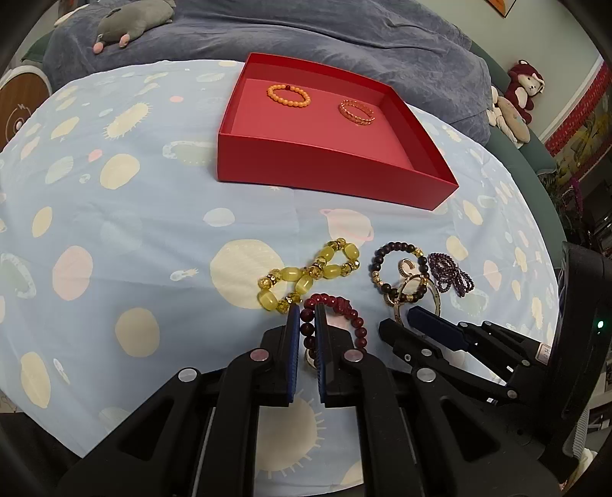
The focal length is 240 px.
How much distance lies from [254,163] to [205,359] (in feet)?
0.473

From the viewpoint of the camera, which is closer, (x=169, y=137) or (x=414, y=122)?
(x=169, y=137)

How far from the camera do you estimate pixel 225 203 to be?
17.6 centimetres

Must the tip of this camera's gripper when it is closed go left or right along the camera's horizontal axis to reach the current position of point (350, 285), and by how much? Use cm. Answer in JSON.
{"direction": "right", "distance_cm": 3.4}

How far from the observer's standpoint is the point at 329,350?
8.5 centimetres

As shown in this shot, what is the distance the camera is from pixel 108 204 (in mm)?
144

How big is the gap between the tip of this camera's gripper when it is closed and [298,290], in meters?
0.027

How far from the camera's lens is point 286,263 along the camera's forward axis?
0.550ft

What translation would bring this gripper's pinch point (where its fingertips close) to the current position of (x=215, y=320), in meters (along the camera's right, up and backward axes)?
(-0.057, -0.011, -0.005)

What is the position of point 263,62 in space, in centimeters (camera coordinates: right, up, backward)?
(-6.5, 27.8, -26.7)

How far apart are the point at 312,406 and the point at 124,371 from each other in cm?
12.4

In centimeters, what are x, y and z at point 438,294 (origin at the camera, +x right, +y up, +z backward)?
(12.5, -4.4, -19.5)

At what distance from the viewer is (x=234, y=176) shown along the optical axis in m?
0.180

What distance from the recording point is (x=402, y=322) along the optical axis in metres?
0.166

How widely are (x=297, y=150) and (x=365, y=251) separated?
98 mm

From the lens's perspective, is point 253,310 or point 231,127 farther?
point 231,127

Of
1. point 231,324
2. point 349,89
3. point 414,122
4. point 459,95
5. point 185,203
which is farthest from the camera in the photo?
point 459,95

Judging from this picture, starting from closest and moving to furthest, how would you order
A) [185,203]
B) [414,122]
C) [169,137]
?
[185,203] → [169,137] → [414,122]

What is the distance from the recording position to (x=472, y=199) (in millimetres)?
308

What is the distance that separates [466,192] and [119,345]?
0.456 metres

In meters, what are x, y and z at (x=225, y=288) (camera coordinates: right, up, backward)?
(-0.054, -0.026, -0.147)

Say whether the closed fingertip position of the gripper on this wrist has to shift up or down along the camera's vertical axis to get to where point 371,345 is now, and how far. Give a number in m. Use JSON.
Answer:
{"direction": "down", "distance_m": 0.036}

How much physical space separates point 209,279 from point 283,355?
88 millimetres

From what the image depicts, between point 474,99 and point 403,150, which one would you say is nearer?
point 403,150

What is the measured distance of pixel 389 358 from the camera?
155 millimetres

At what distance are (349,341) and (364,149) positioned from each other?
243 mm

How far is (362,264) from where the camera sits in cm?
18.7
